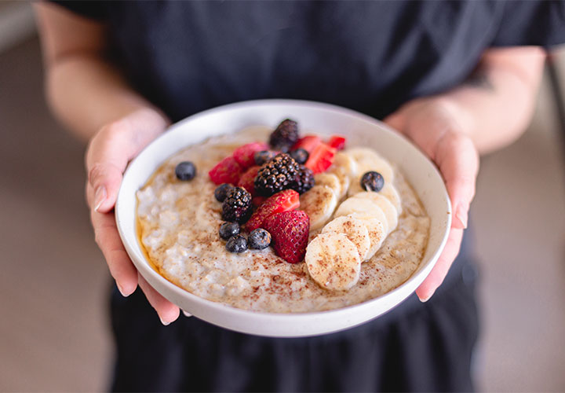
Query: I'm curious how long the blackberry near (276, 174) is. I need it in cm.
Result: about 2.7 cm
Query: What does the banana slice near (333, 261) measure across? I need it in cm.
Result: about 3.1 cm
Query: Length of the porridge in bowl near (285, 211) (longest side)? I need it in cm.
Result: about 16.0 cm
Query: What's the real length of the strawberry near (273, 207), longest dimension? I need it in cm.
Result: about 3.3 cm
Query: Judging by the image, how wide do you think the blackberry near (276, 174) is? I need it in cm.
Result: about 1.8 cm
